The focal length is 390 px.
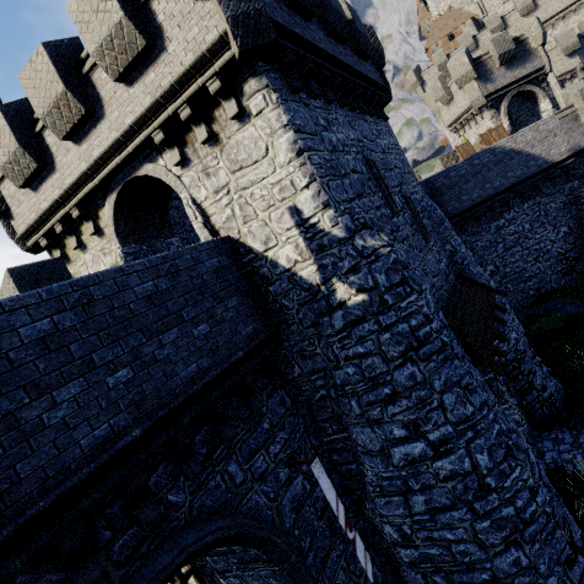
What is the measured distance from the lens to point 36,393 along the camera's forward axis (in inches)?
214

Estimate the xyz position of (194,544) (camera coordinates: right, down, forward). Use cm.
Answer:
(-153, 399, 662)

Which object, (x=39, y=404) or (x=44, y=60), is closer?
(x=39, y=404)

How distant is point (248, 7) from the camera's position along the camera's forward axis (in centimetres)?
747

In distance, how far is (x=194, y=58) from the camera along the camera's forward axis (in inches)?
317

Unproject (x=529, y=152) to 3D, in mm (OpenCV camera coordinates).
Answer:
(13598, -7968, 21187)

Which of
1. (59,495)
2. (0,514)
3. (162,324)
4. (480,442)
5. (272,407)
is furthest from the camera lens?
(272,407)

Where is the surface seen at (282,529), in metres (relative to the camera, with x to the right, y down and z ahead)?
(-0.16, 4.83, 8.37)

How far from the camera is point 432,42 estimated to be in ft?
165

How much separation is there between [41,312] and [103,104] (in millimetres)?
6295

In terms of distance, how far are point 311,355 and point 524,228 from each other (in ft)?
61.9

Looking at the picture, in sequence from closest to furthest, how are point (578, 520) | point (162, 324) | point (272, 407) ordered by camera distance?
point (162, 324), point (272, 407), point (578, 520)

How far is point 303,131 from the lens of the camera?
837cm

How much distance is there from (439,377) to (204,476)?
196 inches

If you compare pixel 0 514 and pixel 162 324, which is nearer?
pixel 0 514

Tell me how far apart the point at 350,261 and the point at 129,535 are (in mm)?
5995

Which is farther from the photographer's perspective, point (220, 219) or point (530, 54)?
point (530, 54)

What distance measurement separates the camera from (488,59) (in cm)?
2477

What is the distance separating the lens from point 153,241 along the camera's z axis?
12501 mm

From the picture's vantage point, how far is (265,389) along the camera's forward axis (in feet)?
30.9

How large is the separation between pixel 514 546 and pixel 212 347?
7279 mm

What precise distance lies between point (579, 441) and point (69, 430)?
1488cm

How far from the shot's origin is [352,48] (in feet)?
43.3
